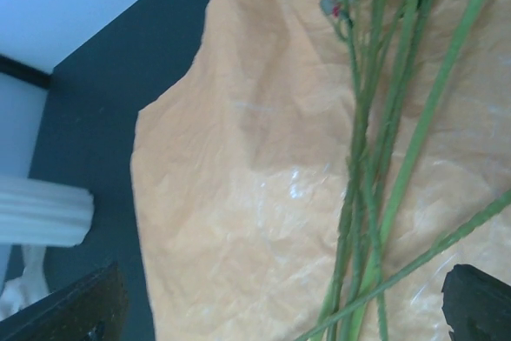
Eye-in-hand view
Suppose something hits the off-white vase at pixel (43, 211) on the side opposite the green stems at pixel (365, 174). Does the off-white vase at pixel (43, 211) move right or left in the image?
(a) left
(b) right
b
Measuring the gap starting at the green stems at pixel (365, 174) and ending at the gripper, which direction would the ruler point, from the camera's view, right or left?
(a) right
(b) left
b
Would pulling the off-white vase at pixel (43, 211) to the right bring it closer to the centre of the photo?
(a) no
(b) yes
b
Suppose scene points in front of the lens get negative z values. Which object's z is the maximum of the two, the green stems at pixel (365, 174) or the off-white vase at pixel (43, 211)?
(a) the green stems
(b) the off-white vase
a
